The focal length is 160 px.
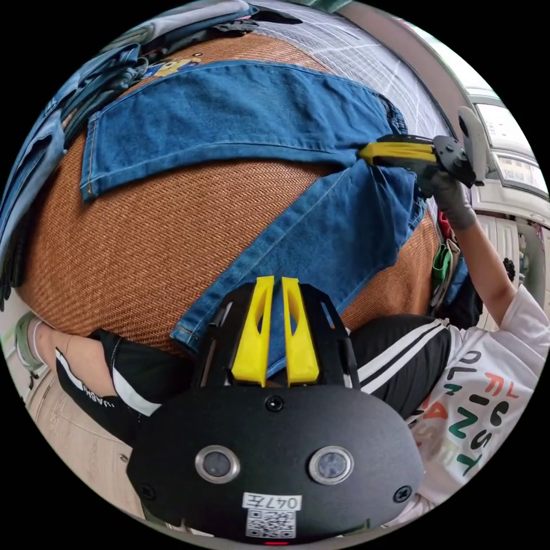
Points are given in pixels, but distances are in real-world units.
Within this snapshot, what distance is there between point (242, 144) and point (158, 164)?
19.1 centimetres

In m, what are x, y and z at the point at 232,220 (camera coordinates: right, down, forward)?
(-0.100, -0.132, 0.341)

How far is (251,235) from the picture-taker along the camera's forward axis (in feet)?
1.195

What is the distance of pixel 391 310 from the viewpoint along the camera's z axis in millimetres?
729

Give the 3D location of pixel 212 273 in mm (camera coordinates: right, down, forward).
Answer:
(-145, -14, 348)

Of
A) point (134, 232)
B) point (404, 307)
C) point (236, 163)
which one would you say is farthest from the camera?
point (404, 307)

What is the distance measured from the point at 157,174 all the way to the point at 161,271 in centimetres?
21.7

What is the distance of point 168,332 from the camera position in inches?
13.11

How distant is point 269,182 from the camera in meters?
0.353

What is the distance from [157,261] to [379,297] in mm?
818

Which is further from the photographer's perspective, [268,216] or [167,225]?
[268,216]

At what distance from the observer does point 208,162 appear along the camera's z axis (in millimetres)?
286

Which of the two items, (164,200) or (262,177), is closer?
(164,200)

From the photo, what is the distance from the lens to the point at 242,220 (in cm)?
34.9

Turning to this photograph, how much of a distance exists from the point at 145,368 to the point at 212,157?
51.3 cm

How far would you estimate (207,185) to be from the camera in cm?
30.0

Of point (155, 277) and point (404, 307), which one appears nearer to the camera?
point (155, 277)

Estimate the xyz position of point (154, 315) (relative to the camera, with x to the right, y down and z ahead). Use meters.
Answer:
(-0.289, 0.086, 0.312)

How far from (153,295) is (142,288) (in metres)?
0.031

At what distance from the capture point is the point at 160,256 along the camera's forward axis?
0.295 m

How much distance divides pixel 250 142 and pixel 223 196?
5.86 inches

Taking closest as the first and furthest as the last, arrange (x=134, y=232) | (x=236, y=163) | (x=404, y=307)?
(x=134, y=232) → (x=236, y=163) → (x=404, y=307)

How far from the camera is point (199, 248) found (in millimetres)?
326
